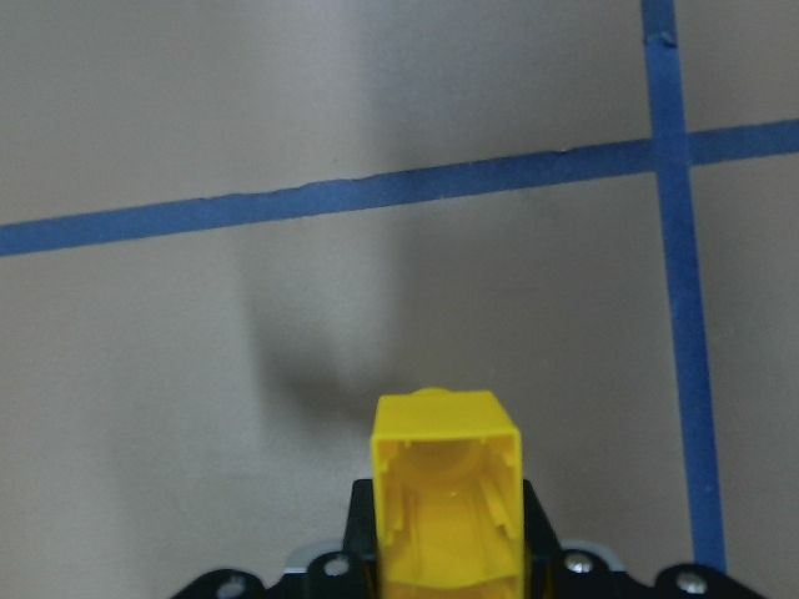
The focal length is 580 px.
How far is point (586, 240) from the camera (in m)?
0.180
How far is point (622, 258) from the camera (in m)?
0.180
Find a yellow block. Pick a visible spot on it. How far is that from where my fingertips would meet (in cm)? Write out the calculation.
Where the fingertips would meet: at (447, 509), depth ~ 16.0 cm
Yellow block: at (445, 446), depth ~ 13.5 cm
Ahead = object depth - fingertip depth = 13.5 - 16.0 = -2.5 cm
Right of the fingertips ~ -0.3 cm
Down from the fingertips ~ -2.4 cm
Straight-line distance = sqrt(ahead**2 + right**2 + down**2) = sqrt((-2.5)**2 + (-0.3)**2 + (-2.4)**2) = 3.5 cm
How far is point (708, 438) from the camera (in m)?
0.182
